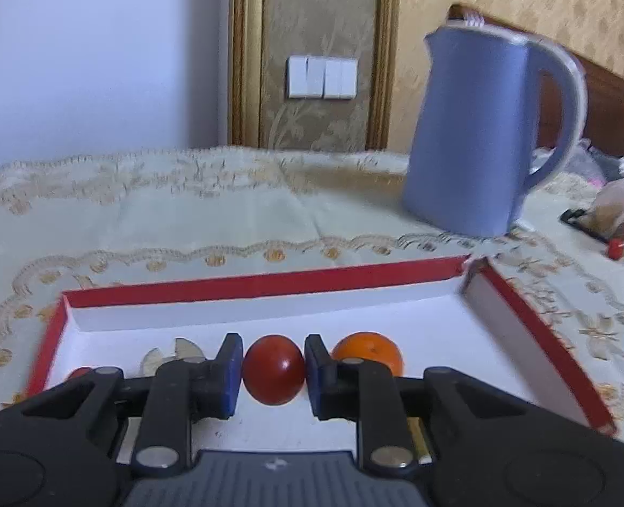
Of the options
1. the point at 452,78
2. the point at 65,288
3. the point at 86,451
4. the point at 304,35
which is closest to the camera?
the point at 86,451

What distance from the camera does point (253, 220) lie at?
0.416m

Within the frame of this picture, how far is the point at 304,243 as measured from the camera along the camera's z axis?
1.259ft

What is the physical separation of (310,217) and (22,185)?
40.6 cm

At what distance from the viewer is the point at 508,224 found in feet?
1.426

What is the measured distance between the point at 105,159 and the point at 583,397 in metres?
0.652

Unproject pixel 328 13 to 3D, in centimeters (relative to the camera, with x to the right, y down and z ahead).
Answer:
(4.7, -53.7, 78.4)

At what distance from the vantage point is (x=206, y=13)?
756 millimetres

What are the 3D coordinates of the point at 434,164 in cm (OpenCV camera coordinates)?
(13.7, -9.8, 42.5)

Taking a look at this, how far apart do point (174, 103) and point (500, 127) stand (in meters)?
0.718

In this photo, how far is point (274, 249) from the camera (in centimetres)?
36.7

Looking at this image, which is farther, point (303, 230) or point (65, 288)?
point (303, 230)

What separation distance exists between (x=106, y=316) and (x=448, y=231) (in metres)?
0.357

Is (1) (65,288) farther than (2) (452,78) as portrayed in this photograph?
No

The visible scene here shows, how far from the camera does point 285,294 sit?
27.5 cm

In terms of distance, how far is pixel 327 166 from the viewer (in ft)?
1.913

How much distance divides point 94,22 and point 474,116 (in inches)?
30.42

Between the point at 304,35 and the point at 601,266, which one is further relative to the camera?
the point at 304,35

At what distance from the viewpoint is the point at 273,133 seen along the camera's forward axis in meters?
0.872

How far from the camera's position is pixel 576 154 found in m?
1.189

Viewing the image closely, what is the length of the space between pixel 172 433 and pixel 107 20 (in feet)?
2.954

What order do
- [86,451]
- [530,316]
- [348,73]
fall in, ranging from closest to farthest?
[86,451] < [530,316] < [348,73]

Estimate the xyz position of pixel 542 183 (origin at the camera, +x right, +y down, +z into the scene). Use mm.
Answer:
(261, -76, 392)
